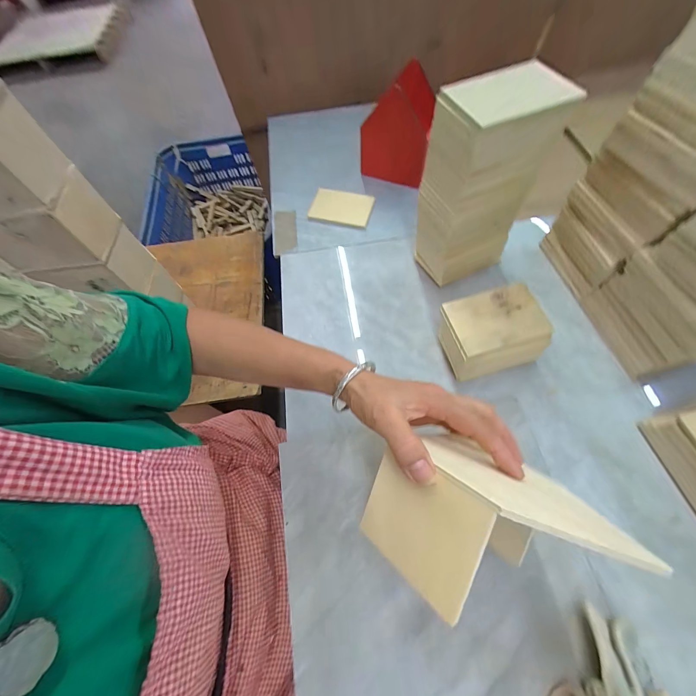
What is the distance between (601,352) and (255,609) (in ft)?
1.680

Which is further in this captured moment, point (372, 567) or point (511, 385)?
point (511, 385)

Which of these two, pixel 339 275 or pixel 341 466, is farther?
pixel 339 275

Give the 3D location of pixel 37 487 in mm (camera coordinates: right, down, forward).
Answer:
(-165, 74, 160)

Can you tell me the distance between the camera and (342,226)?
53.7cm

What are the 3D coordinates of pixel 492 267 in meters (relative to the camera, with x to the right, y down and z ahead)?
(0.239, -0.133, 0.499)

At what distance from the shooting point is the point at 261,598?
1.005 feet

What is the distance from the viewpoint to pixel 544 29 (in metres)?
0.701

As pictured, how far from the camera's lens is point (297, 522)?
0.331 metres

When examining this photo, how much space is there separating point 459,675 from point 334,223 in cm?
59.3

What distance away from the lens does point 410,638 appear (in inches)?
11.17

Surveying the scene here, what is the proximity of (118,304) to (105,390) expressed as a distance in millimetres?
80

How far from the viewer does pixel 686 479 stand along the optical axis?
0.314m

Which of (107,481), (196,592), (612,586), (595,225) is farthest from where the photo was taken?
(595,225)

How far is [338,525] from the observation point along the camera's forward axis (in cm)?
32.9

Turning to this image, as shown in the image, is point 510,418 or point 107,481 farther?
point 510,418

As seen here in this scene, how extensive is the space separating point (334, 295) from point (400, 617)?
397 mm

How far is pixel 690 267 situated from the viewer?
291 mm

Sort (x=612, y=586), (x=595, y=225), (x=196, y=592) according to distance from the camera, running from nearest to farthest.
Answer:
(x=196, y=592), (x=612, y=586), (x=595, y=225)

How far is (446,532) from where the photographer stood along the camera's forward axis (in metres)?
0.189

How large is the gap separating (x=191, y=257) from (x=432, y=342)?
0.748 m

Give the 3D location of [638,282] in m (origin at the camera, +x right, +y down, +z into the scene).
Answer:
(0.340, -0.076, 0.353)

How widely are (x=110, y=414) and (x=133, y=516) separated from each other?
7.7 centimetres
